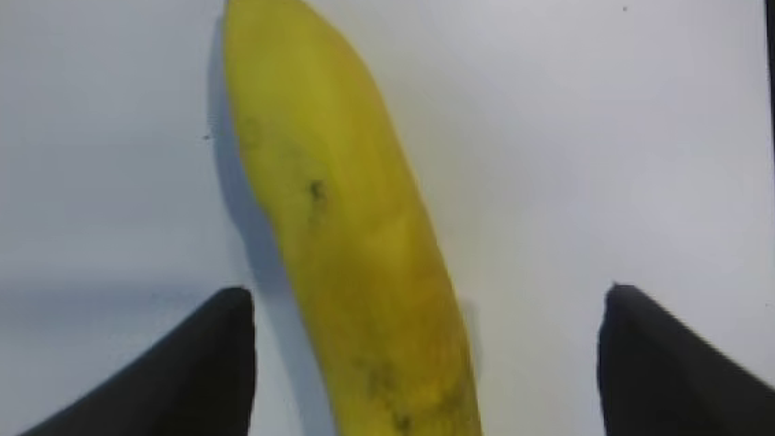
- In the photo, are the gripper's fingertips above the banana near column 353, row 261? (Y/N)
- N.
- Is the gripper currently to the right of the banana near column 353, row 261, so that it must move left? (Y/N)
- Y
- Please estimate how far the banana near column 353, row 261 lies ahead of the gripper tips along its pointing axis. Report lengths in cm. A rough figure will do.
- Looks like 2 centimeters.
